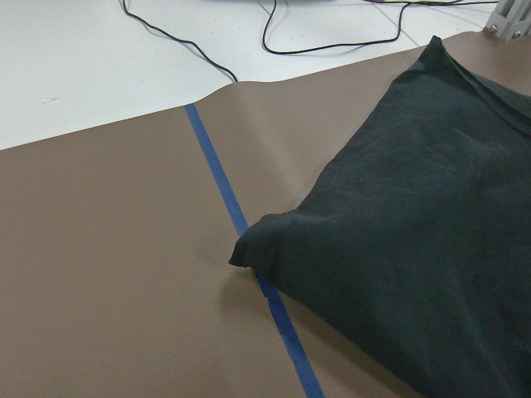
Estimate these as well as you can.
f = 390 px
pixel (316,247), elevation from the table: 27 mm
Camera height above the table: 257 mm
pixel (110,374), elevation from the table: 0 mm
